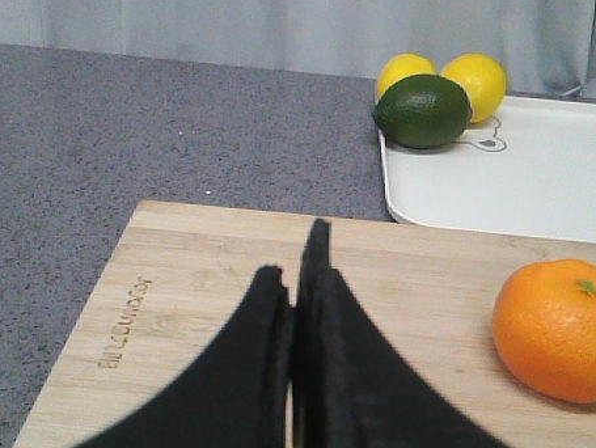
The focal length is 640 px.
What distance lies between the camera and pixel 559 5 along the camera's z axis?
2.211ft

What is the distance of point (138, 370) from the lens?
333 millimetres

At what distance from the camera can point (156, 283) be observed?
1.266ft

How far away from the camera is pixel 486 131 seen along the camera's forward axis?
63.2cm

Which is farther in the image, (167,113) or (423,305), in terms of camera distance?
(167,113)

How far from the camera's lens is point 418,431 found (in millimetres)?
71

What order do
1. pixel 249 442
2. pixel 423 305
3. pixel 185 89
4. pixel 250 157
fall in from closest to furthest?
pixel 249 442, pixel 423 305, pixel 250 157, pixel 185 89

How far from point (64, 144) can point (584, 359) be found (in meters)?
0.434

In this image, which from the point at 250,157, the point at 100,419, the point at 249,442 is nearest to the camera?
the point at 249,442

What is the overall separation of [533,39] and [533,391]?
48.9 centimetres

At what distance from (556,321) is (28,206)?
14.21 inches

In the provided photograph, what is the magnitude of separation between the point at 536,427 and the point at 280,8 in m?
0.525

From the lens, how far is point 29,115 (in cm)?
59.2

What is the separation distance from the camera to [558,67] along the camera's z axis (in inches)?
28.30

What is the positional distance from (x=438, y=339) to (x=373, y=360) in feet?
0.954

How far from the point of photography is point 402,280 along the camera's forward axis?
0.406 meters

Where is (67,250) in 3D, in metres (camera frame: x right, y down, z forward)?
(-0.153, 0.017, 0.433)

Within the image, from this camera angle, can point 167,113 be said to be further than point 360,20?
No

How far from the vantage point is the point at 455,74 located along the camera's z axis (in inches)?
24.16

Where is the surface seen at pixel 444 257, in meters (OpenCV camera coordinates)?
(0.097, 0.022, 0.429)

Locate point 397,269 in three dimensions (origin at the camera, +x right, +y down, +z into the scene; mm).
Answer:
(64, 29, 415)

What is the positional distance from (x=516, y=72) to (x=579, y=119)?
0.327 ft

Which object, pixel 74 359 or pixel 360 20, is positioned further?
pixel 360 20
